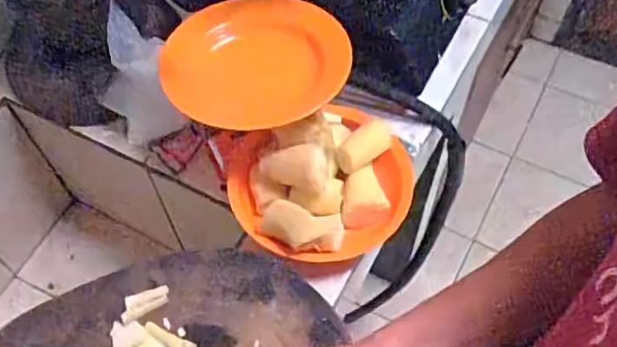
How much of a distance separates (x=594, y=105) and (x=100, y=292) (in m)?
1.645

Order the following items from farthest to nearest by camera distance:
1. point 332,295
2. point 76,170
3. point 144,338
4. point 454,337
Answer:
point 76,170, point 332,295, point 144,338, point 454,337

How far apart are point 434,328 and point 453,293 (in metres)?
0.031

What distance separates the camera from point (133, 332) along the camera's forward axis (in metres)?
0.566

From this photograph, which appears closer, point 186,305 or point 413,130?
point 186,305

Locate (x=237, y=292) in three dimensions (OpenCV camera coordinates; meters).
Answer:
(-0.073, 0.122, 0.603)

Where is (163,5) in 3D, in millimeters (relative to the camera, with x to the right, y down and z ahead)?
(-179, -207, 743)

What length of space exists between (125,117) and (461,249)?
0.976m

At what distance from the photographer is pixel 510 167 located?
1.630 metres

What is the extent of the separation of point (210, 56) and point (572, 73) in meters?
1.441

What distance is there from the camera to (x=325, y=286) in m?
0.669

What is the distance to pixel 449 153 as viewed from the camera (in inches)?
32.16

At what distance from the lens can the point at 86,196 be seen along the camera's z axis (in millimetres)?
1022

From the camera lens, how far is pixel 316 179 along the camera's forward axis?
2.187ft

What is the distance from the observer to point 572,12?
1727 millimetres

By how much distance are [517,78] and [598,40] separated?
24.6 cm

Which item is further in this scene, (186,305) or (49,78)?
(49,78)

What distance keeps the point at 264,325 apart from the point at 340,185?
0.184 metres

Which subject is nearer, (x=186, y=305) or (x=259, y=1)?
(x=186, y=305)

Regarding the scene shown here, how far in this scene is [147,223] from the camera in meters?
1.018

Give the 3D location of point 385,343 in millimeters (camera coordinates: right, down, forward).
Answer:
(55, 122, 420)

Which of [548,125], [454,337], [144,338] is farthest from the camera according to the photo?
[548,125]

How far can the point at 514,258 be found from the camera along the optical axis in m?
0.435
